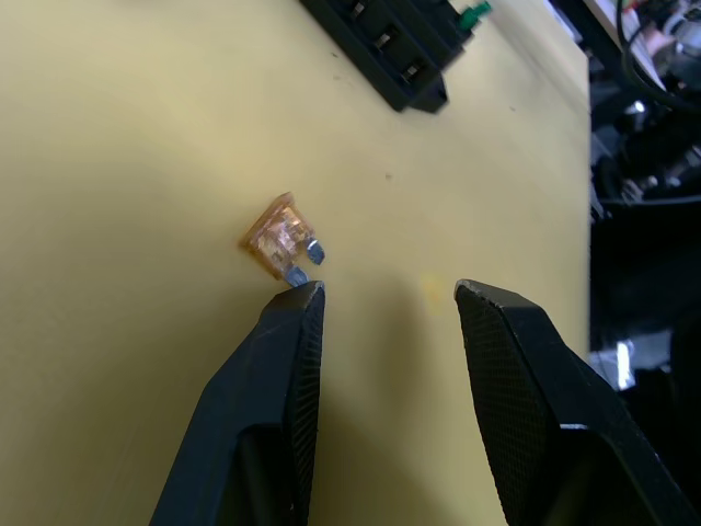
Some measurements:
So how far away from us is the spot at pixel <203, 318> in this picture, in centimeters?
It's about 9.0 cm away.

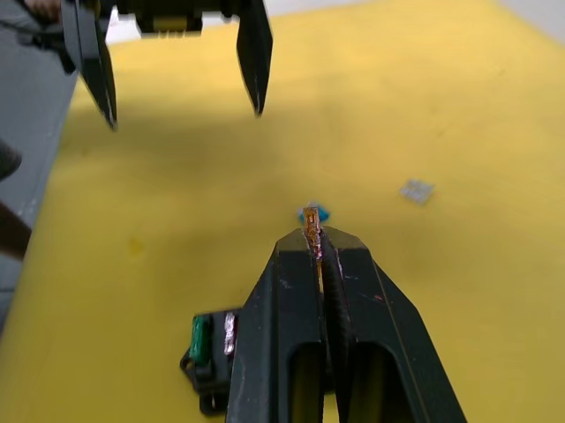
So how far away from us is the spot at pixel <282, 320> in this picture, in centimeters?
It's about 6.1 cm away.

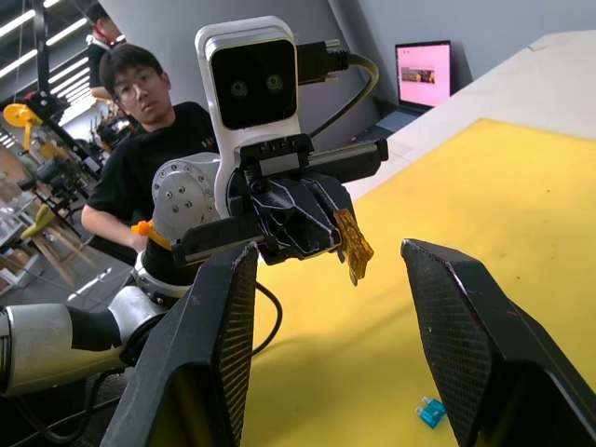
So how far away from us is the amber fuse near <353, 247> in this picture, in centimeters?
It's about 10.9 cm away.

